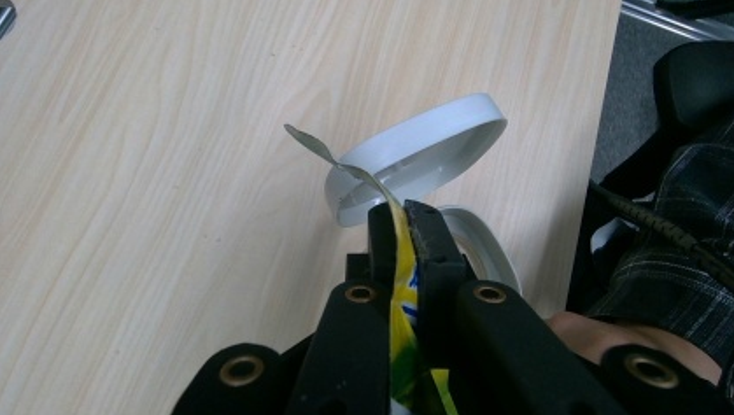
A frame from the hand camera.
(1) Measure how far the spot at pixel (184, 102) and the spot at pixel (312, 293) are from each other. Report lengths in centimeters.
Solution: 18.5 cm
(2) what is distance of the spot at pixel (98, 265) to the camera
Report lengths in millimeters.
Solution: 276 mm
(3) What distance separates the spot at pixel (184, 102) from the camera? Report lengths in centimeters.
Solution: 30.7 cm
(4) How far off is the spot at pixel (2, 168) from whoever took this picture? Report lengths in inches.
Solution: 11.2 in
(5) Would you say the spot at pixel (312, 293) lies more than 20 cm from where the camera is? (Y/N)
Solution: Y
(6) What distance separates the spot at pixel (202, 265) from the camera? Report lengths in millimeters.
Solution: 282 mm
